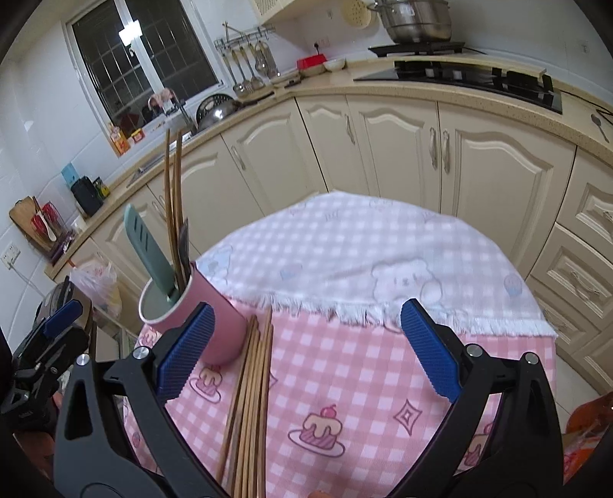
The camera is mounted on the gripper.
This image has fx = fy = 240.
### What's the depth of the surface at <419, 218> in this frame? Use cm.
29.6cm

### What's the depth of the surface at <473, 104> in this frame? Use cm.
40.6cm

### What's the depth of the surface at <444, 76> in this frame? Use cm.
50.8cm

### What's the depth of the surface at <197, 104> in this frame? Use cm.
132.4cm

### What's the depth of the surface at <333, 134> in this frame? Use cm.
104.6cm

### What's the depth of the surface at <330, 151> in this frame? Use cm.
117.3cm

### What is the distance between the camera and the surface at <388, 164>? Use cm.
87.0cm

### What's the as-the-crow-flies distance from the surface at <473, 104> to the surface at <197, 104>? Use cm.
159.5cm

